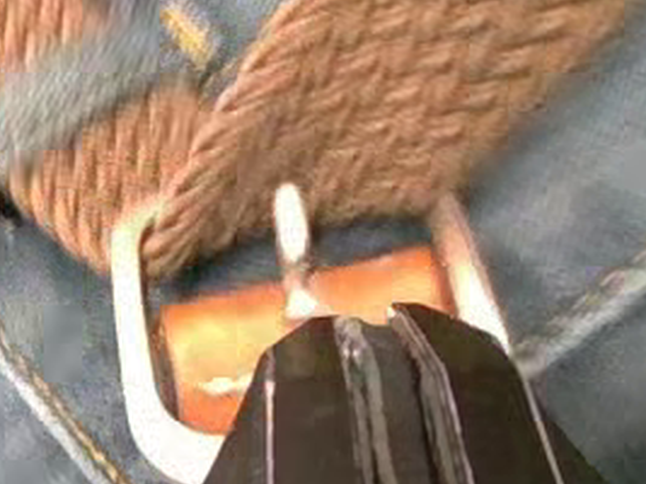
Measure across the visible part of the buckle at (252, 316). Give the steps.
Physical span ≈ 4.0 cm
Opposite edges: (122, 363), (473, 237)
Span in pixels = √((473 - 122)² + (363 - 237)²) = 373 px
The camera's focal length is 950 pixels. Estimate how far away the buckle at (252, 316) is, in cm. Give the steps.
Depth = focal length · physical span / span in pixels = 950 · 4.0 / 373 = 10.2 cm
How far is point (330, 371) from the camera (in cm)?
7.7
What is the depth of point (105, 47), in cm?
12.7
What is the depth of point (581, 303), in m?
0.10
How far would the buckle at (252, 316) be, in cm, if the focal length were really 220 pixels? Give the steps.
Depth = focal length · physical span / span in pixels = 220 · 4.0 / 373 = 2.4 cm
